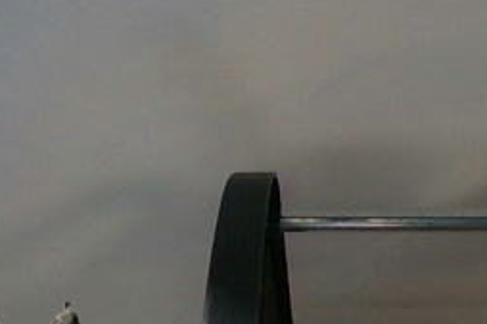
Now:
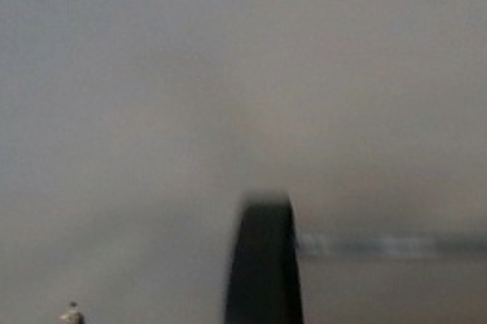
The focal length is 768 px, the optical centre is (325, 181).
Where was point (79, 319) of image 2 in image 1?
on the gripper
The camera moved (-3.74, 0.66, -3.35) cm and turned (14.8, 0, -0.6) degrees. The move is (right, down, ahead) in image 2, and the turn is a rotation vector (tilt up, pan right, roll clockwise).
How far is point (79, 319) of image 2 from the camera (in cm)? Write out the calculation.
Match in image 1: it moves with the camera, so can't triangulate
Estimated depth: about 10.0 cm
